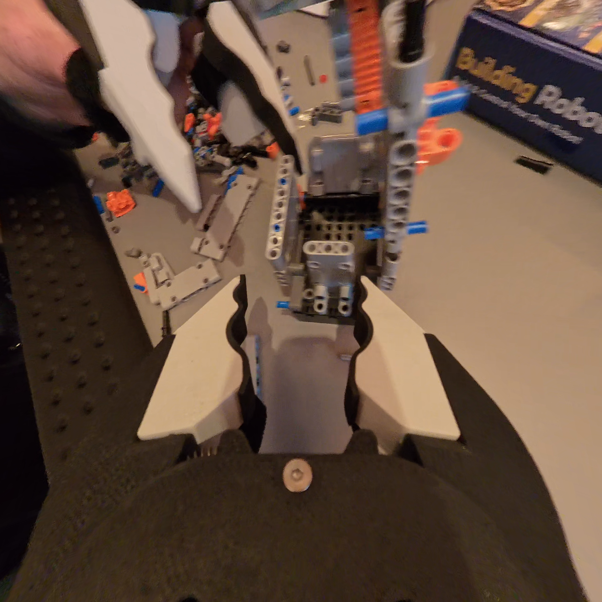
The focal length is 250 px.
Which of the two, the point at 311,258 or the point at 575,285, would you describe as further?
the point at 575,285

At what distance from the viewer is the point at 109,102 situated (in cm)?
12.0

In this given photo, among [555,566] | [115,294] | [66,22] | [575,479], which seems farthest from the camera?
[115,294]

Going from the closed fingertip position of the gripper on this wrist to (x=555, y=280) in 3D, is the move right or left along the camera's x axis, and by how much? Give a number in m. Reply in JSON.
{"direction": "right", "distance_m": 0.174}

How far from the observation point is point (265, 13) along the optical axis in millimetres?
93

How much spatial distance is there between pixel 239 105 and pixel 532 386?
0.877ft

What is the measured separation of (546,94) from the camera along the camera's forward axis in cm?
17.4

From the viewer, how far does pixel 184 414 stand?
6.4cm

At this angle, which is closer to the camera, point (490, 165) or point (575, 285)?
point (575, 285)

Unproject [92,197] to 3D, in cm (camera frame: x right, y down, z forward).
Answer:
(-23.5, -11.7, 28.5)

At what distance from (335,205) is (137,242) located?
0.201 m

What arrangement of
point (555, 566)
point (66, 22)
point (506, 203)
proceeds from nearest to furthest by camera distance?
1. point (555, 566)
2. point (66, 22)
3. point (506, 203)

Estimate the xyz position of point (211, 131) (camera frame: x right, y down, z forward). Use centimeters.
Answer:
(-9.7, -18.2, 27.1)

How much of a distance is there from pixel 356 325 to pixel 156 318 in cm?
18.9

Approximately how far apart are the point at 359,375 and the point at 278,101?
176 mm

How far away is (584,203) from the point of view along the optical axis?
0.184 metres

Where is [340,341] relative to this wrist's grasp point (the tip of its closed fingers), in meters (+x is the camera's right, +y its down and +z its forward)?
(0.029, 0.045, 0.037)

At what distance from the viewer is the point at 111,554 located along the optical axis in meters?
0.040

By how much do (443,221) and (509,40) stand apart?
12.1cm

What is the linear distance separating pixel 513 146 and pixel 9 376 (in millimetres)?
482

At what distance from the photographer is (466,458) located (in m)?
0.056

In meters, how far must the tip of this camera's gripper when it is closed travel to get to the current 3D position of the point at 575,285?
0.185

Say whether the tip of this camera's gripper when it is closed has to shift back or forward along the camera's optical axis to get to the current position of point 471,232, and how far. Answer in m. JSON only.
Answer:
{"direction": "forward", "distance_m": 0.042}

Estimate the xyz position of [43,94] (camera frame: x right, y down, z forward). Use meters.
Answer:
(-0.163, -0.130, 0.159)

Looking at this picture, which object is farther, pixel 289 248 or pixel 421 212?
pixel 421 212

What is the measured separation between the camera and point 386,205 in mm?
100

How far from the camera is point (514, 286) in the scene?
0.581 feet
